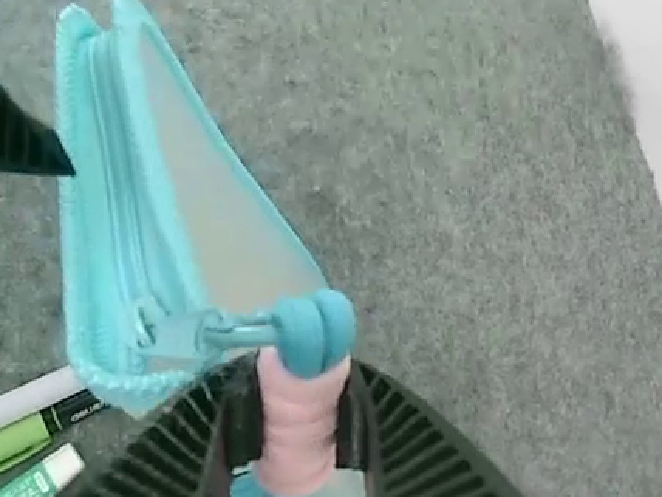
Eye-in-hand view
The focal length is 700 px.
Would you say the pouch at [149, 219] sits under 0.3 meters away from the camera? Yep.
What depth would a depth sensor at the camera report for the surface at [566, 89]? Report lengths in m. 0.410 meters.
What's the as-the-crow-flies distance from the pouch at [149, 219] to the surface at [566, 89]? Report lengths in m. 0.328 meters.
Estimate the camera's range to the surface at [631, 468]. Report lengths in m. 0.429 meters.
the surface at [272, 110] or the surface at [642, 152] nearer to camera The surface at [272, 110].
